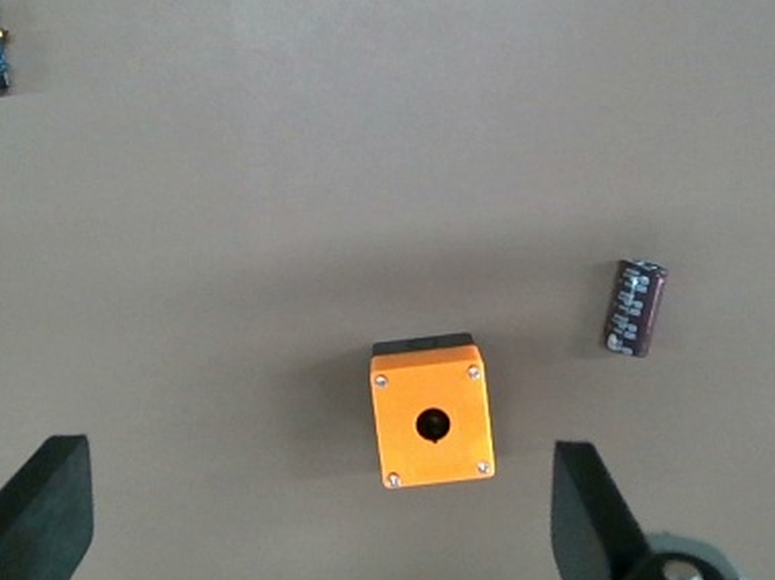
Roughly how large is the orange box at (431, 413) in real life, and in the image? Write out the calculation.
True size ≈ 9.2 cm
Edges: (424, 339), (439, 483)
Apparent size = √((439 - 424)² + (483 - 339)²) = 145 px
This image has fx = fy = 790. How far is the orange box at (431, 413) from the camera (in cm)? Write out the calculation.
Depth = focal length · true size / apparent size = 790 · 9.2 / 145 = 50.1 cm
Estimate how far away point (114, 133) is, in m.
0.547
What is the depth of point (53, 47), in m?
0.542
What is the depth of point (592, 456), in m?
0.135
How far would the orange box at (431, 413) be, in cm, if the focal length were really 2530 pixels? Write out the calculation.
Depth = focal length · true size / apparent size = 2530 · 9.2 / 145 = 160.5 cm
